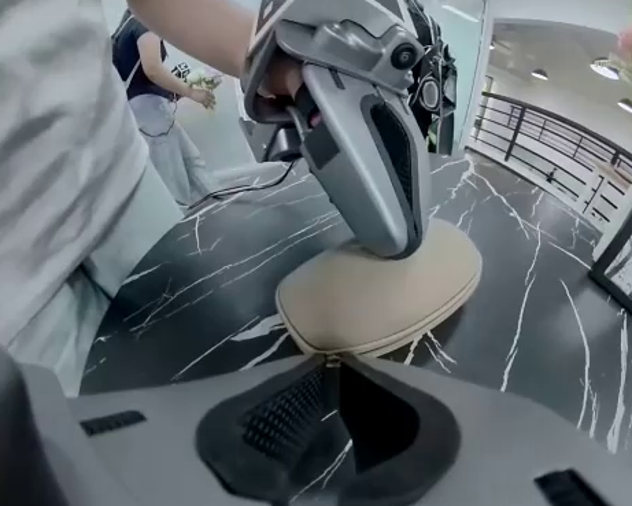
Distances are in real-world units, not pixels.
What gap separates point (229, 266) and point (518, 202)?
1.490 ft

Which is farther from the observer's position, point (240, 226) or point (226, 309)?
point (240, 226)

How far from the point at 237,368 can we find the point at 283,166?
0.347 meters

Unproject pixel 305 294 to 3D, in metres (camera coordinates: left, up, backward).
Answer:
(0.007, -0.026, -0.132)

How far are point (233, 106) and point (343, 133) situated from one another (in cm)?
247.5

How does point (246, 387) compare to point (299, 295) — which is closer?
point (246, 387)

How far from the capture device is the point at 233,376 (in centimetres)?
7.7

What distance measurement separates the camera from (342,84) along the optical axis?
88mm

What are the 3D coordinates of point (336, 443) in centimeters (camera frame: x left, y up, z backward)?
(-0.9, -11.0, -9.3)

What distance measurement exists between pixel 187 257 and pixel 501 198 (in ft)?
1.556

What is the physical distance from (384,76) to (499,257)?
0.214 meters

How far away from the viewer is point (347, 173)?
0.087 meters

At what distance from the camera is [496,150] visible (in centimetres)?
233.9

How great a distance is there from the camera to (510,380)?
0.097m

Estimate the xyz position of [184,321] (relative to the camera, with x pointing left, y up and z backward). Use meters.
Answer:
(0.115, -0.059, -0.161)

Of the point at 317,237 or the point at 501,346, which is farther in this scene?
the point at 317,237

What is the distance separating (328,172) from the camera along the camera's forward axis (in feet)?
0.304

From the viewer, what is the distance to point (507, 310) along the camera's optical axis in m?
0.135

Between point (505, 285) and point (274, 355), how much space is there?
0.715ft

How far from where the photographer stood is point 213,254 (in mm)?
220

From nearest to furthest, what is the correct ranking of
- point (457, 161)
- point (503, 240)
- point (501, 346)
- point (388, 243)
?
point (388, 243), point (501, 346), point (503, 240), point (457, 161)

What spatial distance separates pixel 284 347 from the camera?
0.462ft

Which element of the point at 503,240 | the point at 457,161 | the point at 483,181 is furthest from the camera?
the point at 457,161
